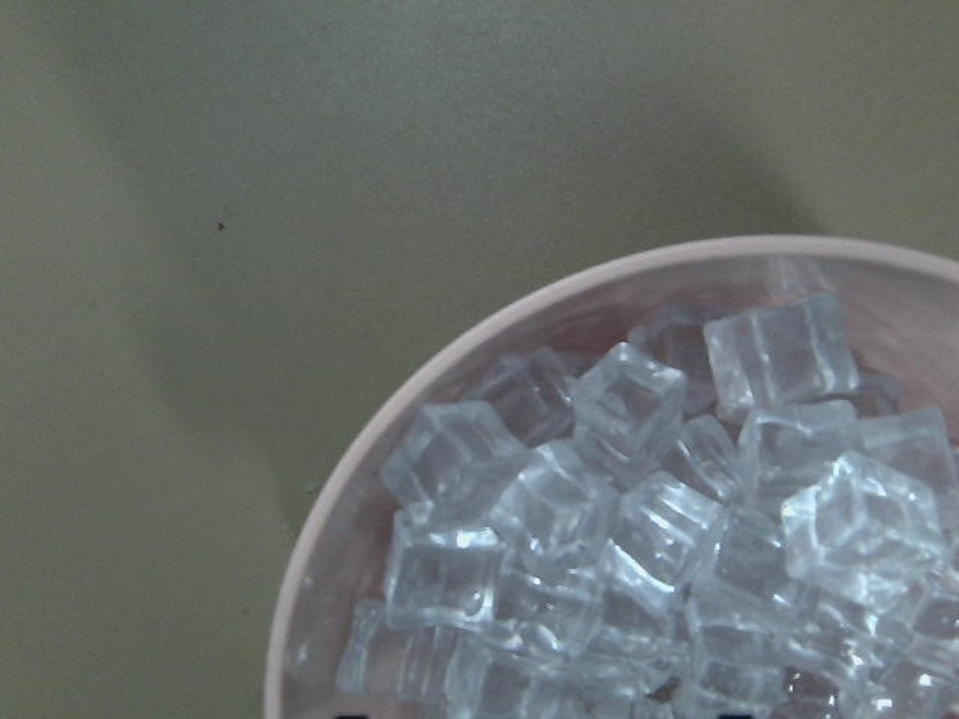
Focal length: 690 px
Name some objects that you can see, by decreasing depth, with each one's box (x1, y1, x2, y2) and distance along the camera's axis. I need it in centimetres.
- clear plastic cube: [336, 601, 457, 704]; 17.2 cm
- clear plastic cube: [445, 638, 565, 719]; 17.1 cm
- clear plastic cube: [674, 625, 785, 719]; 16.9 cm
- clear plastic cube: [468, 348, 575, 446]; 16.7 cm
- clear plastic cube: [661, 415, 745, 505]; 16.7 cm
- clear plastic cube: [484, 562, 602, 664]; 16.7 cm
- clear plastic cube: [572, 343, 686, 466]; 16.7 cm
- clear plastic cube: [604, 472, 722, 614]; 16.6 cm
- pink bowl: [265, 235, 959, 719]; 16.6 cm
- clear plastic cube: [385, 511, 506, 629]; 16.5 cm
- clear plastic cube: [488, 442, 617, 574]; 16.5 cm
- clear plastic cube: [692, 509, 815, 626]; 16.5 cm
- clear plastic cube: [704, 294, 859, 418]; 16.3 cm
- clear plastic cube: [739, 400, 860, 521]; 16.1 cm
- clear plastic cube: [860, 407, 959, 530]; 16.0 cm
- clear plastic cube: [782, 452, 949, 611]; 15.9 cm
- clear plastic cube: [381, 401, 526, 520]; 15.9 cm

